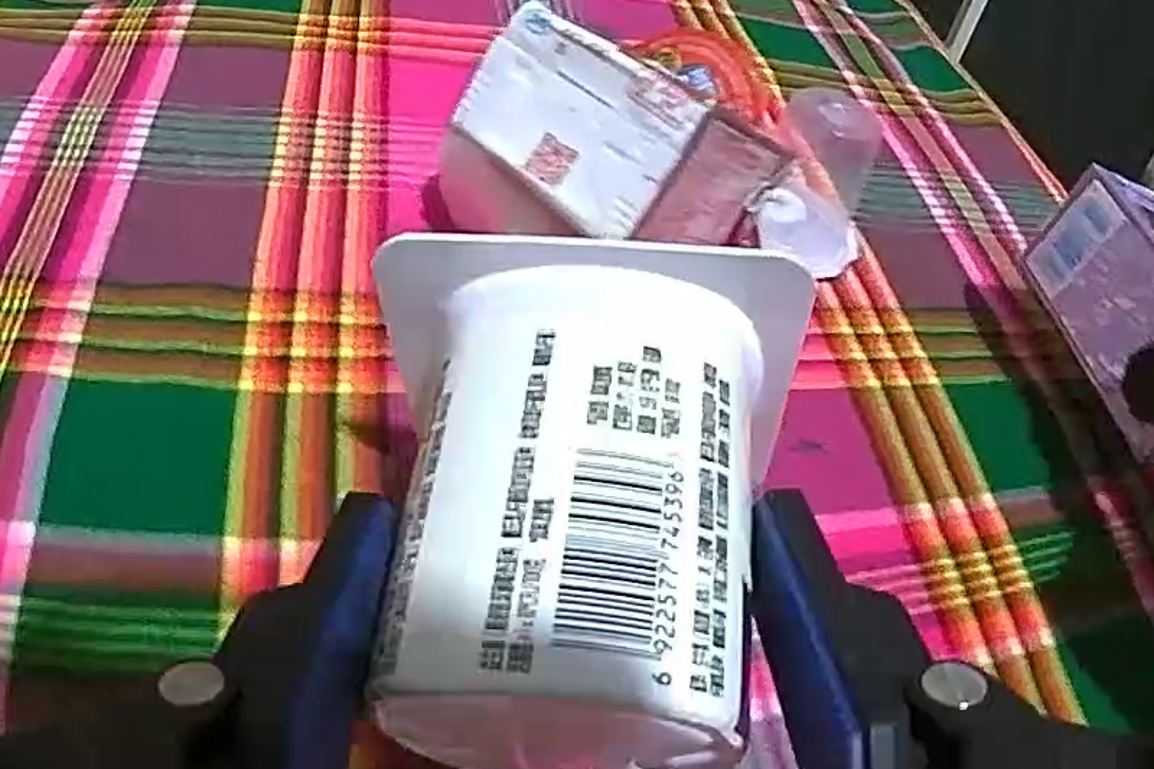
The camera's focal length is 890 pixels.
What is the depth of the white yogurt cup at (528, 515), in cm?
10.5
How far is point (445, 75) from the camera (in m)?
0.27
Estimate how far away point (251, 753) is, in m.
0.07
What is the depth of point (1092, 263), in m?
0.20
